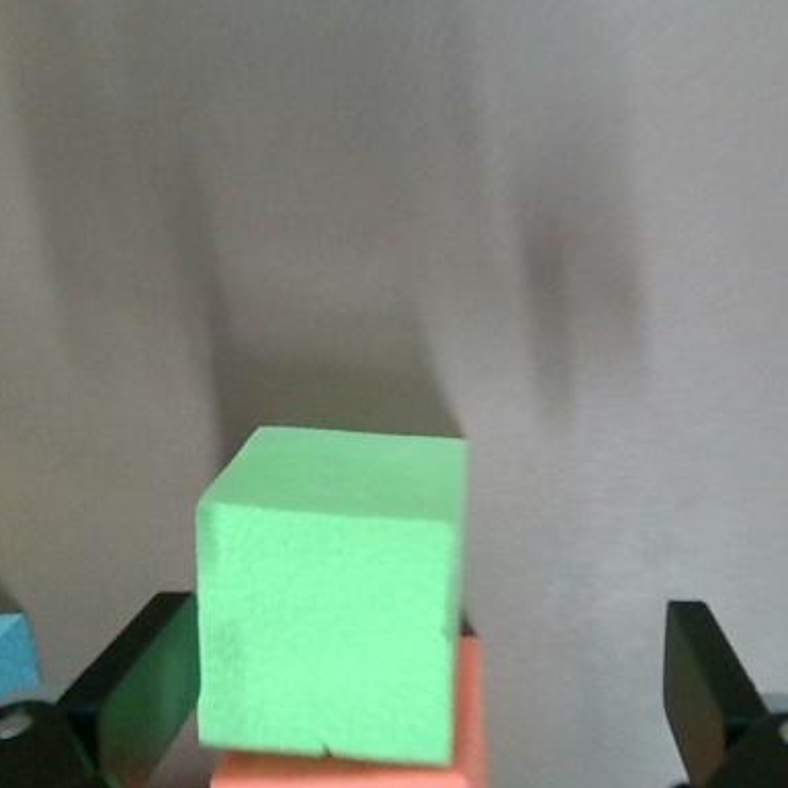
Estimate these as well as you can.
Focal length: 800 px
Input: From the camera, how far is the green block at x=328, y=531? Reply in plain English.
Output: 0.165m from the camera.
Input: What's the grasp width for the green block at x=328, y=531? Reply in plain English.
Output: 0.055m wide.
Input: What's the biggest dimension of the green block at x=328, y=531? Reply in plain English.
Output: I make the green block at x=328, y=531 about 0.079m.
